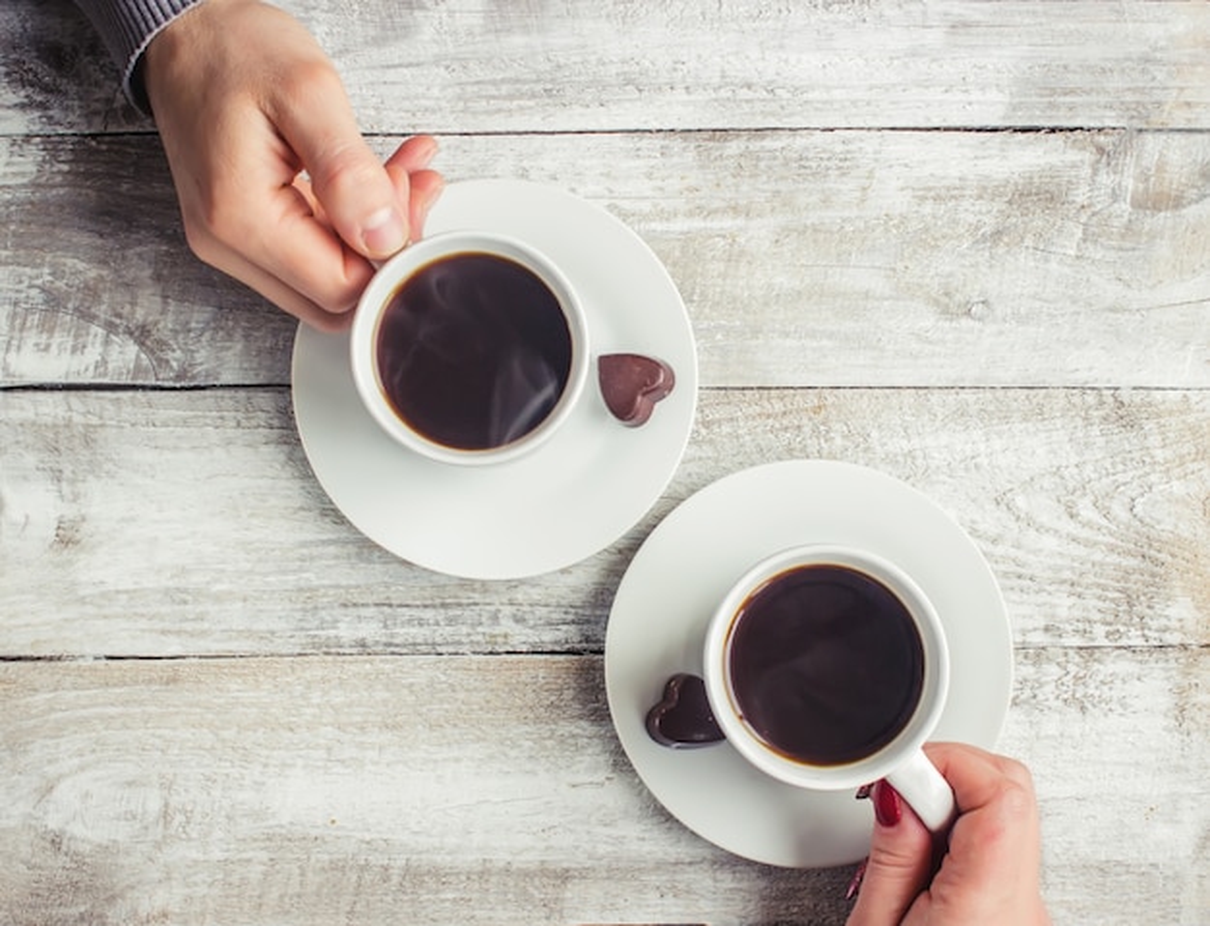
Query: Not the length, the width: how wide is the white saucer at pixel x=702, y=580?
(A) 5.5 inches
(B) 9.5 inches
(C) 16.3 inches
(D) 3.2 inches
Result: A
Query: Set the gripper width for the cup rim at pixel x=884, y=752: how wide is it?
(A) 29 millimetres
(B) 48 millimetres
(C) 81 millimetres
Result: C
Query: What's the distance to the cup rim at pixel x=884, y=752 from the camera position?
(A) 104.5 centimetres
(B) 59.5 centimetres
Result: B
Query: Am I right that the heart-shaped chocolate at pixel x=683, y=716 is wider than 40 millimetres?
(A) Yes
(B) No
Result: B
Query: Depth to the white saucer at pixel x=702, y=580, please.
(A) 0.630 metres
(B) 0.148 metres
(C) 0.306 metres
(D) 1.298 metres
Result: A
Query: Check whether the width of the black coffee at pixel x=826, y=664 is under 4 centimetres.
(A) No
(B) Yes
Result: A
